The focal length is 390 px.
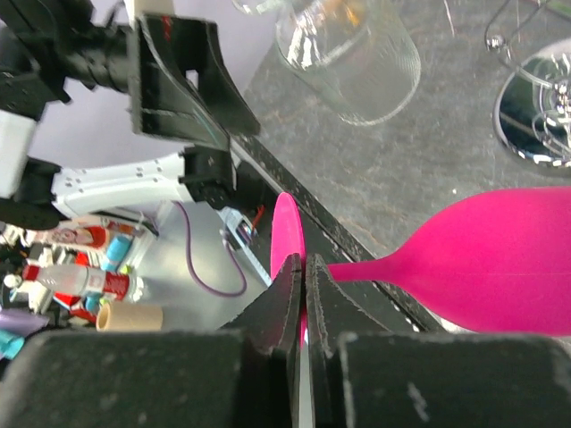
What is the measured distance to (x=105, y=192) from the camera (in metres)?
0.576

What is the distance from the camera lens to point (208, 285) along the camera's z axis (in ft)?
2.377

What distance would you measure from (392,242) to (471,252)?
1.026 feet

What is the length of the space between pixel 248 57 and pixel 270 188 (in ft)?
1.204

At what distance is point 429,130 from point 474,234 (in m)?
0.346

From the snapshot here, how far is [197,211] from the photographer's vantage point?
826mm

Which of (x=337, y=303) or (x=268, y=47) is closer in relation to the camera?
(x=337, y=303)

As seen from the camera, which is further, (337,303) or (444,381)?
(337,303)

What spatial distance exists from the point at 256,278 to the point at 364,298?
210 mm

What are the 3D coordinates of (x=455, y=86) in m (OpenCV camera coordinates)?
(0.214, -0.161, 0.472)

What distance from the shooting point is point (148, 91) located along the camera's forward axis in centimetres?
34.4

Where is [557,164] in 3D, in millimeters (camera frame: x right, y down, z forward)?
(265, -48, 358)

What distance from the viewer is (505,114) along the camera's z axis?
401 millimetres

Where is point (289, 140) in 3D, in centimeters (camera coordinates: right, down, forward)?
(0.9, -12.8, 67.6)

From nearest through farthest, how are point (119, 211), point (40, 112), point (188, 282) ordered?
point (40, 112) → point (188, 282) → point (119, 211)

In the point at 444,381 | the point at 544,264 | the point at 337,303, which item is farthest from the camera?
the point at 544,264

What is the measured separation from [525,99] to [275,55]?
0.517 metres

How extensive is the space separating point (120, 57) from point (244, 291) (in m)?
0.402

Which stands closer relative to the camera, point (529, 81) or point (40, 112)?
point (529, 81)

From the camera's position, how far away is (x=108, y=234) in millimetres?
1074

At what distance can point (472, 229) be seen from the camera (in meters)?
0.172

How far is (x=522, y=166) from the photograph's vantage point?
0.390m

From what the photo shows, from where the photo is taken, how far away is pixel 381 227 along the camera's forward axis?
0.494 metres
